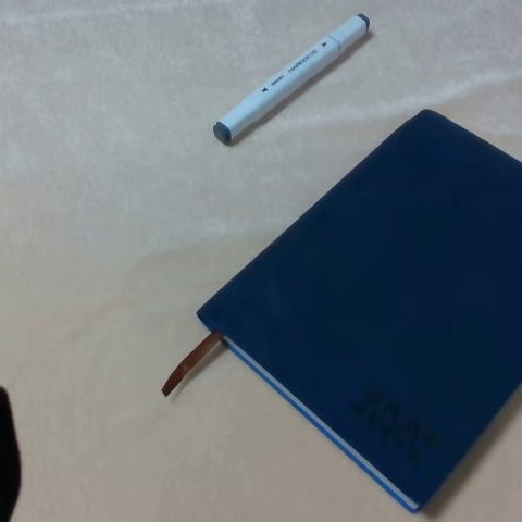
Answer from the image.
Measured horizontally, which is nearer the right border of the photo: the white pen at 289,76 or the navy notebook at 412,311? Answer: The navy notebook
To increase the gap between the navy notebook at 412,311 and the white pen at 289,76 by moving only the navy notebook at 412,311, do I sweep it right or left in the image? Answer: Right
